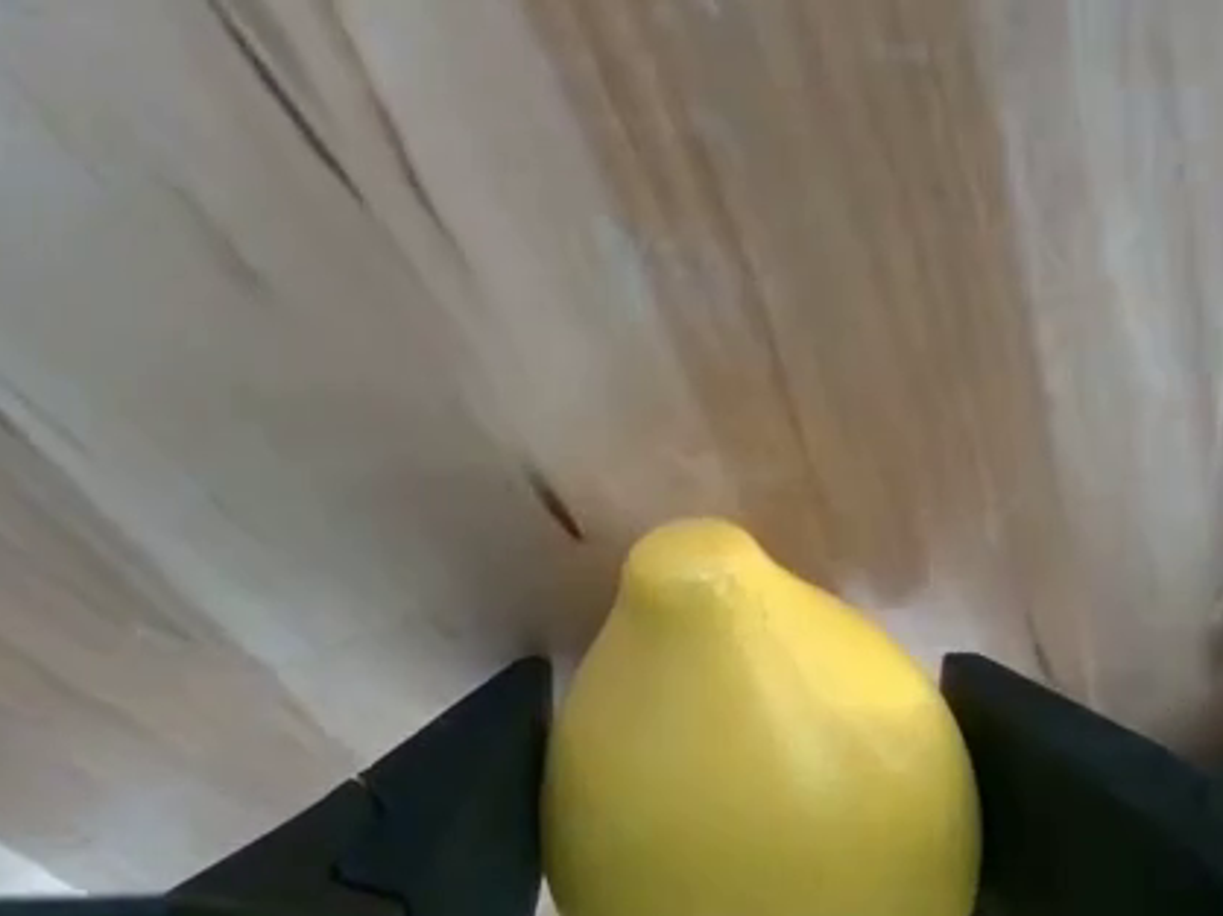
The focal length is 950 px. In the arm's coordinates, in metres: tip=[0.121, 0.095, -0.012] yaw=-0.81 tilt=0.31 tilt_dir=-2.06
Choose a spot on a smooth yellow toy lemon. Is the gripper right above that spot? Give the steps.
Smooth yellow toy lemon: at (759, 791)
Where the gripper would land: (763, 691)
Error right in the image ~ -0.005 m
Error up in the image ~ 0.013 m, after correcting for the viewing angle (in raw pixels, the point is below the landing spot)
Image right, in the arm's axes = (cos(yaw), sin(yaw)) = (cos(-0.81), sin(-0.81)) = (0.689, -0.724)
Image up, in the arm's axes = (-sin(yaw), cos(yaw)) = (0.724, 0.689)
Move = error right * image right + error up * image up = -0.005 * (0.689, -0.724) + 0.013 * (0.724, 0.689) = (0.006, 0.013) m
Goal = tip + move = (0.121, 0.095) + (0.006, 0.013) = (0.127, 0.108) m
Distance to move = sqrt(0.006**2 + 0.013**2) = 0.014 m
Lined up (within 0.02 m)? 0.014 < 0.02, so yes
